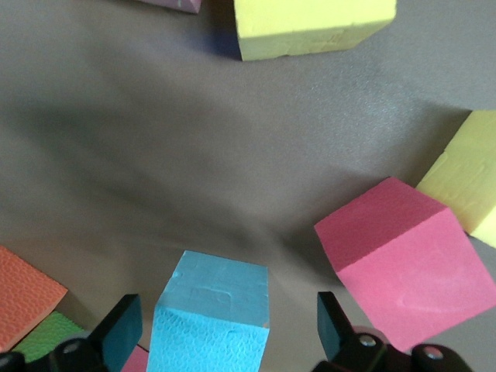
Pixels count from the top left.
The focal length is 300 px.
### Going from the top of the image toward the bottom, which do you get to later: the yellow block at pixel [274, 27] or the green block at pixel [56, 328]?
The green block.

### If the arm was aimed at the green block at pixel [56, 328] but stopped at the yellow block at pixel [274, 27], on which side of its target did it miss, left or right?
Right.

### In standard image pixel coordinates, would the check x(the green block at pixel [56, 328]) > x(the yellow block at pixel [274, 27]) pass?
No.

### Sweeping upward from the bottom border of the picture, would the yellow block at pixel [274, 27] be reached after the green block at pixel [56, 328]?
Yes.

